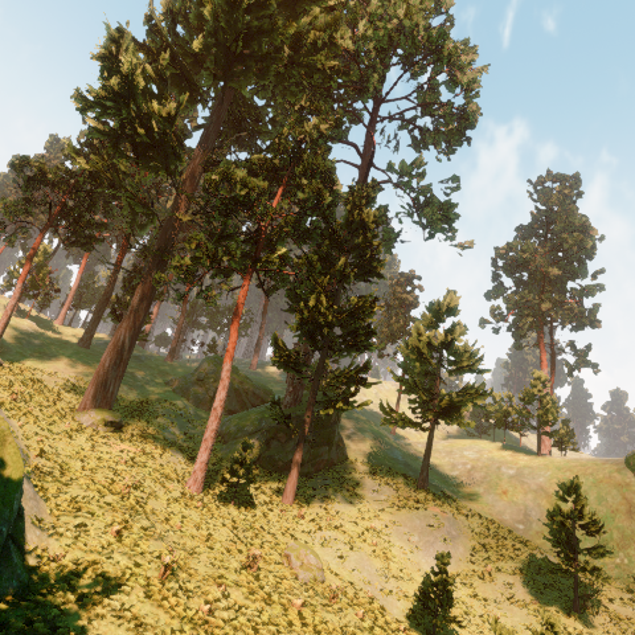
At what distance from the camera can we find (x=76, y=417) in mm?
26774

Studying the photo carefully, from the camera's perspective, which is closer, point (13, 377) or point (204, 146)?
point (13, 377)

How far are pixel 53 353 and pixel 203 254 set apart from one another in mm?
21301

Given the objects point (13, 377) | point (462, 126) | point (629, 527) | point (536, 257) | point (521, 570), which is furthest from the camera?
point (536, 257)

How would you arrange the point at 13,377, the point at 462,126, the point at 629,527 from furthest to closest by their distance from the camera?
the point at 462,126 → the point at 629,527 → the point at 13,377

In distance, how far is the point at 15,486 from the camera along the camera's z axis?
12119 millimetres

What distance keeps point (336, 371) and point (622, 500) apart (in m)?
24.8

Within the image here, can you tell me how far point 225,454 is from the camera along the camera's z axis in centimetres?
3223

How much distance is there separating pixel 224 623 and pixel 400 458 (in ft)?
97.6

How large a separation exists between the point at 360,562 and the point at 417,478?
15.8 metres

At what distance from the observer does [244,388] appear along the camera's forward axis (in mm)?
42270

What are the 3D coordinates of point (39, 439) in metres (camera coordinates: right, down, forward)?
(-13.59, 5.89, 20.63)

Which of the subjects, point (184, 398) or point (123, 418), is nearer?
point (123, 418)

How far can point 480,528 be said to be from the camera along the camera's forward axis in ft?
100.0

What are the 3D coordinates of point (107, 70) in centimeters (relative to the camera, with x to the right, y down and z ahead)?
(-1316, -1548, 2499)

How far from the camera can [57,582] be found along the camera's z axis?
500 inches

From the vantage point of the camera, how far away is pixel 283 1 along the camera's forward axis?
35746 millimetres

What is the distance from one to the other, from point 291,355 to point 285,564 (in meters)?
12.0

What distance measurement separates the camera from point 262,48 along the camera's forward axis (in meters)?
31.7

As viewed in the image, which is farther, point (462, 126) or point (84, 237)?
point (462, 126)

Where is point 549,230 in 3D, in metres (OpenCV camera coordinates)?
(34.95, -13.30, 64.42)

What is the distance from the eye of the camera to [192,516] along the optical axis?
2076 centimetres

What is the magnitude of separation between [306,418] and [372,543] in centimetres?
811
